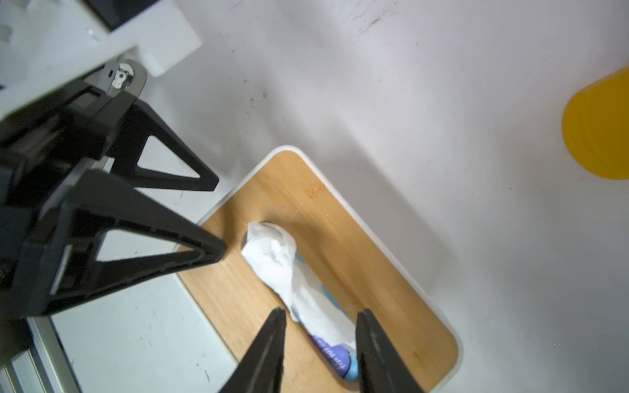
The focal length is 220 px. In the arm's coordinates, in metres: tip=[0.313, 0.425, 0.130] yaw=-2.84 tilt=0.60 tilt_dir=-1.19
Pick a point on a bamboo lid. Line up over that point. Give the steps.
Bamboo lid: pixel (374, 272)
Where the gripper would land: (320, 297)
Offset right in the image ≈ 0.034 m
Offset up in the image ≈ 0.010 m
Image right, in the arm's axes = (cos(yaw), sin(yaw)) = (cos(-2.84), sin(-2.84)) = (-0.955, -0.297)
Image up, in the arm's axes = (-sin(yaw), cos(yaw)) = (0.297, -0.955)
Move = offset right · image right + offset up · image up = 0.034 · (-0.955, -0.297) + 0.010 · (0.297, -0.955) = (-0.029, -0.020) m
New position = tip + move = (0.313, 0.425) + (-0.029, -0.020) = (0.284, 0.405) m
Length of the move = √((-0.029)² + (-0.020)²) = 0.035 m
Lined up before moving (within 0.02 m)? 0.035 ≥ 0.02, so no
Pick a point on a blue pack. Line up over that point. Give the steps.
Blue pack: pixel (343, 364)
Where the gripper would land: (320, 297)
Offset right in the image ≈ 0.013 m
Offset up in the image ≈ -0.042 m
Image right, in the arm's axes = (cos(yaw), sin(yaw)) = (cos(-2.84), sin(-2.84)) = (-0.955, -0.297)
Image up, in the arm's axes = (-sin(yaw), cos(yaw)) = (0.297, -0.955)
Move = offset right · image right + offset up · image up = 0.013 · (-0.955, -0.297) + (-0.042) · (0.297, -0.955) = (-0.025, 0.036) m
New position = tip + move = (0.313, 0.425) + (-0.025, 0.036) = (0.288, 0.461) m
Length of the move = √((-0.025)² + 0.036²) = 0.044 m
Lined up before moving (within 0.02 m)? 0.044 ≥ 0.02, so no
